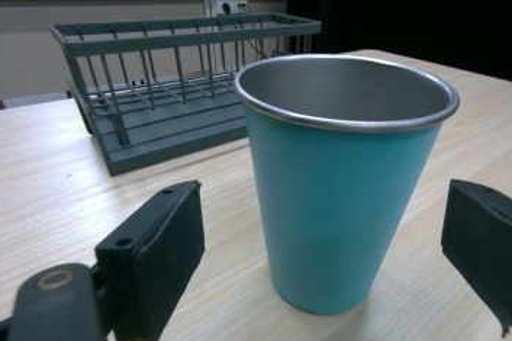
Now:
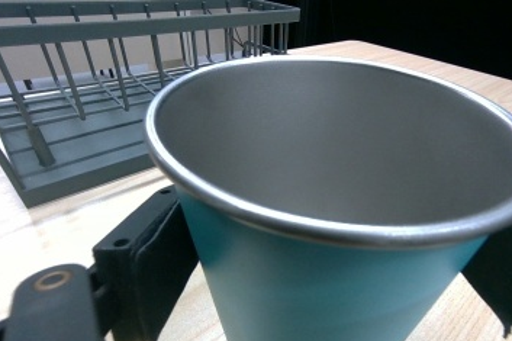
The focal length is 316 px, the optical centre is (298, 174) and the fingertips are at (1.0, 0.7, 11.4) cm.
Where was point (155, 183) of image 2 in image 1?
[200, 163]
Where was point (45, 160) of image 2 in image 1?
[123, 141]
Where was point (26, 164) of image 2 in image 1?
[111, 144]
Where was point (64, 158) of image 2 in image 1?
[136, 141]
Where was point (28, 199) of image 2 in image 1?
[112, 169]
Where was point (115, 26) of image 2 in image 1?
[177, 39]
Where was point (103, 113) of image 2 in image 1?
[163, 108]
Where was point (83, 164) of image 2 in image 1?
[149, 145]
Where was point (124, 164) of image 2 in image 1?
[177, 147]
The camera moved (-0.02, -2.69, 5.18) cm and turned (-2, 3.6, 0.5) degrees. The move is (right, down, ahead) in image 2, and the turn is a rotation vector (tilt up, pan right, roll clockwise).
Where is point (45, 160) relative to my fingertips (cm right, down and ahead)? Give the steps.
Same point in image 1: (123, 141)
Lens distortion: small
With the camera's turn undone = (123, 141) rotated by (2, -3.6, -0.5) degrees = (95, 130)
Disparity in x = 95 - 45 = 50 px
Pixels from centre = 95 - 298 = -203 px
Depth = (focal length * move right - pixels from centre * move ahead) / disparity = (316 * (-0.02) - (-203) * 5.18) / 50 = (-6.32 - (-1051.54)) / 50 = 1045.22 / 50 = 20.9 cm
Right of the camera ~ -17.0 cm
Down from the camera ~ -0.9 cm
Offset = (right, down, depth) - fingertips = (-17.0, -0.9, 20.9) - (1.0, 0.7, 11.4) = (-18.0, -1.6, 9.5) cm
Between the fingers? no
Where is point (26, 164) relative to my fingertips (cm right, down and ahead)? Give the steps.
Same point in image 1: (111, 144)
Lens distortion: small
With the camera's turn undone = (111, 144) rotated by (2, -3.6, -0.5) degrees = (82, 133)
Disparity in x = 82 - 26 = 56 px
Pixels from centre = 82 - 298 = -216 px
Depth = (focal length * move right - pixels from centre * move ahead) / disparity = (316 * (-0.02) - (-216) * 5.18) / 56 = (-6.32 - (-1118.88)) / 56 = 1112.56 / 56 = 19.9 cm
Right of the camera ~ -17.4 cm
Down from the camera ~ -0.6 cm
Offset = (right, down, depth) - fingertips = (-17.4, -0.6, 19.9) - (1.0, 0.7, 11.4) = (-18.4, -1.3, 8.5) cm
Between the fingers? no
